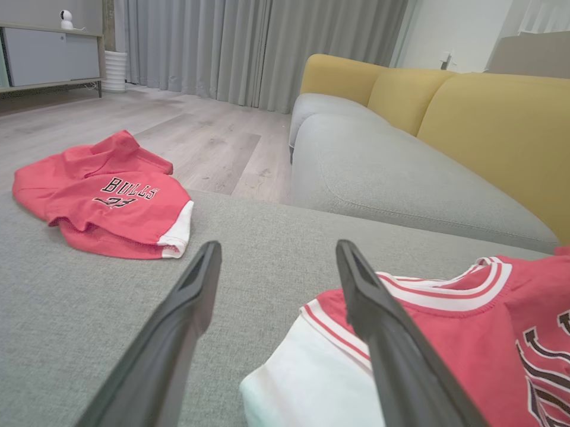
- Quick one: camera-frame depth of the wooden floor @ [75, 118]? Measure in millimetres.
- approximately 1858 millimetres
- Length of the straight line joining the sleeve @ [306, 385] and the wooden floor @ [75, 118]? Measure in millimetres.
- approximately 2306 millimetres
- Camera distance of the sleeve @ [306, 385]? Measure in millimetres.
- approximately 168 millimetres
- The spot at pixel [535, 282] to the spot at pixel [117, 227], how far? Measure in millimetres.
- approximately 342 millimetres
